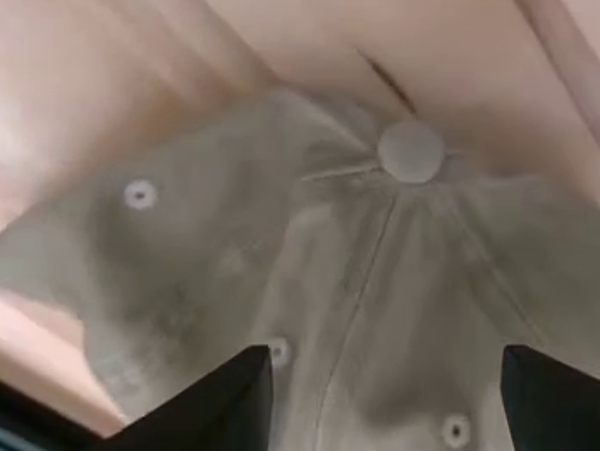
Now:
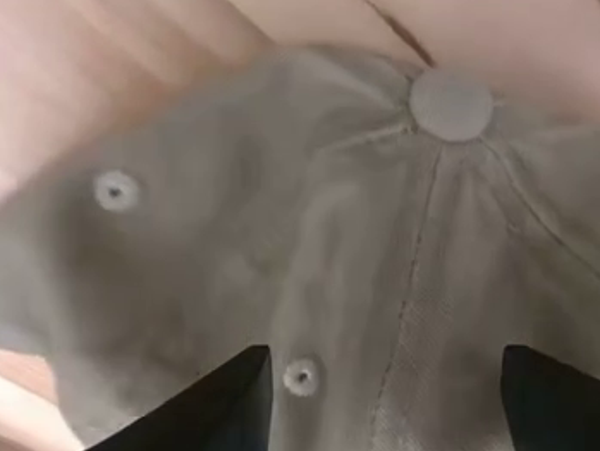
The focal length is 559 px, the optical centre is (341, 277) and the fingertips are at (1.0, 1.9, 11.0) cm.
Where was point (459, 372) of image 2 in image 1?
[393, 363]
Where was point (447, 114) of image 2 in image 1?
[405, 161]
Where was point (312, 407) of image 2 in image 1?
[283, 375]
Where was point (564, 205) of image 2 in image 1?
[494, 241]
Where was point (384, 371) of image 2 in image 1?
[336, 356]
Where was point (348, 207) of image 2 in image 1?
[321, 225]
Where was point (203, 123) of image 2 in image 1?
[212, 145]
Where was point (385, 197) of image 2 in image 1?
[351, 221]
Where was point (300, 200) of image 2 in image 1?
[285, 212]
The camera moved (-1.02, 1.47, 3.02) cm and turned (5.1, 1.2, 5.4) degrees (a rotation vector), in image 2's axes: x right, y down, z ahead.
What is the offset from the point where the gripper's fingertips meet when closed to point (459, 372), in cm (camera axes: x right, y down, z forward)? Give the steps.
In image 1: (393, 363)
Lens distortion: small
Without the rotation = (393, 363) rotated by (-5.1, -1.2, -5.4) degrees = (392, 410)
Shift in x = 392 - 459 = -67 px
Pixels from centre = 392 - 341 = 51 px
Depth = (focal length * move right - pixels from centre * move ahead) / shift = (559 * (-1.02) - 51 * 3.02) / (-67) = (-570.18 - 154.02) / (-67) = -724.2 / (-67) = 10.8 cm
Right of the camera = (x - centre x) * depth / focal length = (459 - 341) * 10.8 / 559 = 2.3 cm
Down from the camera = (y - centre y) * depth / focal length = (372 - 277) * 10.8 / 559 = 1.8 cm
From the fingertips = (right, down, depth) - fingertips = (2.3, 1.8, 10.8) - (1.0, 1.9, 11.0) = (1.3, -0.1, -0.2) cm
Is that point where the fingertips would close? yes
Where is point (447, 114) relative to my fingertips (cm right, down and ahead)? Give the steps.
In image 1: (405, 161)
Lens distortion: small
Without the rotation = (405, 161) rotated by (-5.1, -1.2, -5.4) degrees = (384, 207)
Shift in y = 207 - 114 = 93 px
Pixels from centre = 207 - 277 = -70 px
Depth = (focal length * move down - pixels from centre * move ahead) / shift = (559 * 1.47 - (-70) * 3.02) / 93 = (821.73 - (-211.4)) / 93 = 1033.13 / 93 = 11.1 cm
Right of the camera = (x - centre x) * depth / focal length = (447 - 341) * 11.1 / 559 = 2.1 cm
Down from the camera = (y - centre y) * depth / focal length = (114 - 277) * 11.1 / 559 = -3.2 cm
From the fingertips = (right, down, depth) - fingertips = (2.1, -3.2, 11.1) - (1.0, 1.9, 11.0) = (1.1, -5.1, 0.1) cm
Is that point where the fingertips would close? no
